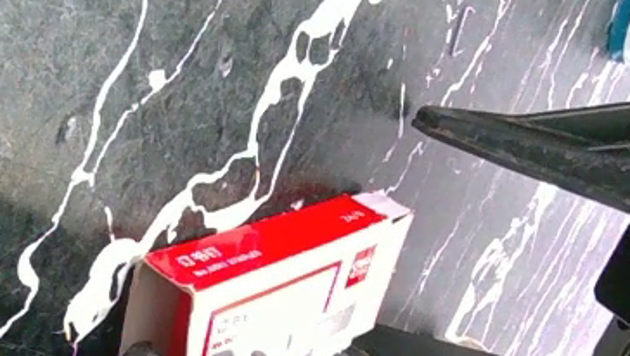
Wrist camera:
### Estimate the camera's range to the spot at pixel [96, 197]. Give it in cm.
11.9 cm

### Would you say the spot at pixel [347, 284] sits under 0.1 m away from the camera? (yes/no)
no

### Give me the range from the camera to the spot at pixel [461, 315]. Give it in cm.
32.4 cm

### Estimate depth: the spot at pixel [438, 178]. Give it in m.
0.236 m

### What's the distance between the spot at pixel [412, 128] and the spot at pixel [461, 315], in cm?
14.3 cm

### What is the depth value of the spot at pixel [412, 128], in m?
0.206 m

